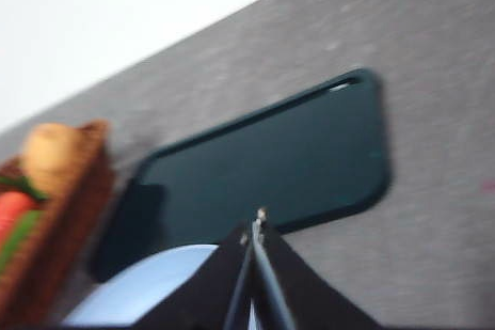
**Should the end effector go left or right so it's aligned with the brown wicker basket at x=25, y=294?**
For alignment with the brown wicker basket at x=25, y=294, the direction of travel is left.

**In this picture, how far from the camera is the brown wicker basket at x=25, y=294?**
The z-distance from the camera to the brown wicker basket at x=25, y=294 is 36.4 cm.

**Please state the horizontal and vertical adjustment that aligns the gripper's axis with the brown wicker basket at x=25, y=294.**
The in-plane displacement from the gripper axis to the brown wicker basket at x=25, y=294 amounts to 17.2 cm left and 16.8 cm down.

